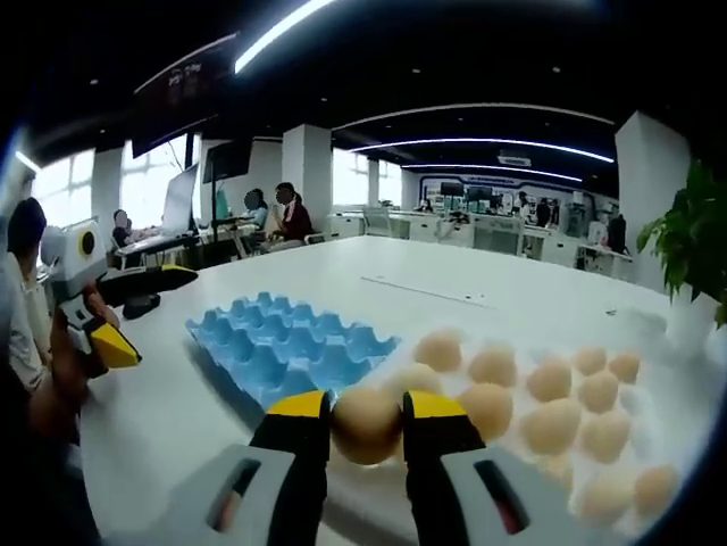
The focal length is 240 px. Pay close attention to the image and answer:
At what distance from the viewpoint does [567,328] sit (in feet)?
0.936

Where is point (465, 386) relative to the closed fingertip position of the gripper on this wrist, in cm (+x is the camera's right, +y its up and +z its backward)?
(6.4, -2.5, -3.3)

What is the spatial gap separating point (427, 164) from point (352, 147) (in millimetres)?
2023

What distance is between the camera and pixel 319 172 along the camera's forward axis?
165.62 inches

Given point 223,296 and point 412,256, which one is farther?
point 412,256

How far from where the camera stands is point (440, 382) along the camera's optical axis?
15.5cm

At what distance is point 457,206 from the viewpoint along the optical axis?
17.274ft

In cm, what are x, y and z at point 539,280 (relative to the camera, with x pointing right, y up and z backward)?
(46.1, 0.4, -52.3)

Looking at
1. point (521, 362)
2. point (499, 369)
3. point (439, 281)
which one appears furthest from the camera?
point (439, 281)

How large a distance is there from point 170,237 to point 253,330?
677mm

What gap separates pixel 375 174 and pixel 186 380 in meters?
6.172

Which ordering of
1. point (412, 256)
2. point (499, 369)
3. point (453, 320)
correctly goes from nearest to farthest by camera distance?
1. point (499, 369)
2. point (453, 320)
3. point (412, 256)

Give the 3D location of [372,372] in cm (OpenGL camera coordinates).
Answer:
(0.4, -7.2, -18.2)

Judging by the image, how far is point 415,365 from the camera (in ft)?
0.543

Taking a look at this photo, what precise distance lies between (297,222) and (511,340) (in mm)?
2404

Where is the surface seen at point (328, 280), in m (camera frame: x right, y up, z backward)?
(-0.085, 0.003, -0.527)

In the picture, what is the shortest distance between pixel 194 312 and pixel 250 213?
2417 millimetres

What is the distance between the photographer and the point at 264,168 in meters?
4.263

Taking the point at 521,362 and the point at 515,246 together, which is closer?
the point at 521,362

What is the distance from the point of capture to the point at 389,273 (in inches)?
22.76

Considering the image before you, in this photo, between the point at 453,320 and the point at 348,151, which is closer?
the point at 453,320

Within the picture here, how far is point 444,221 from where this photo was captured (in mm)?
2540

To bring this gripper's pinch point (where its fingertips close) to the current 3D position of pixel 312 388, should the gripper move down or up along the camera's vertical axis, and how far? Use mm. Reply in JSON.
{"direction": "down", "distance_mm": 30}

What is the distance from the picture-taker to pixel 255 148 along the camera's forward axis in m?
3.997

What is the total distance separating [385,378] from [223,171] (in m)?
2.096

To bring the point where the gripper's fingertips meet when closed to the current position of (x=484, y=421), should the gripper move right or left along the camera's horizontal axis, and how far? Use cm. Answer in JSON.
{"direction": "right", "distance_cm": 6.0}

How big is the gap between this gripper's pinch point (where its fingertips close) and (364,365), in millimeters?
79
